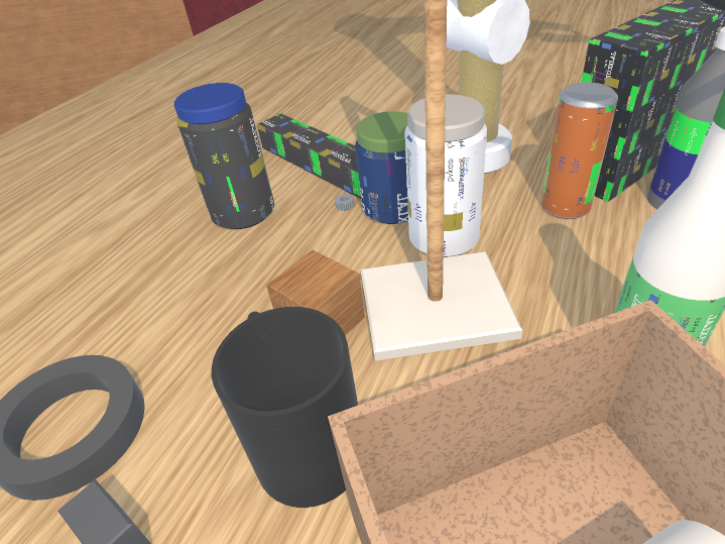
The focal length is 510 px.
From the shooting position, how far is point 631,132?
519mm

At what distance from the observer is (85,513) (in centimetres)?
32.4

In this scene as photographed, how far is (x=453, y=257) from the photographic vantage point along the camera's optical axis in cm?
50.1

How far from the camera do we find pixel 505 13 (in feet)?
1.700

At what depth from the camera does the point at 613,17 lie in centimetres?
103.2

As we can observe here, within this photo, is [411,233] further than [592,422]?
Yes

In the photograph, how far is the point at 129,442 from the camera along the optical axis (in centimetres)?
39.6

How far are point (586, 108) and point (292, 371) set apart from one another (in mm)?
354

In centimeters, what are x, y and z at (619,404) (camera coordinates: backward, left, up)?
(-34.7, -17.6, -9.1)

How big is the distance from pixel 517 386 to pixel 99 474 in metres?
0.306

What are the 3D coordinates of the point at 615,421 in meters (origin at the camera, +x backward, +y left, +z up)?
(-0.357, -0.179, -0.105)

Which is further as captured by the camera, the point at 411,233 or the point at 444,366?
the point at 411,233

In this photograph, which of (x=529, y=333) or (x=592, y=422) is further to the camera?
(x=529, y=333)

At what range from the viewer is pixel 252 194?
569 mm

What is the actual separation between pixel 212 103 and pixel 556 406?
0.414m

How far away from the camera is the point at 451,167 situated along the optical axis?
0.448 m

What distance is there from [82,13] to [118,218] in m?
2.162
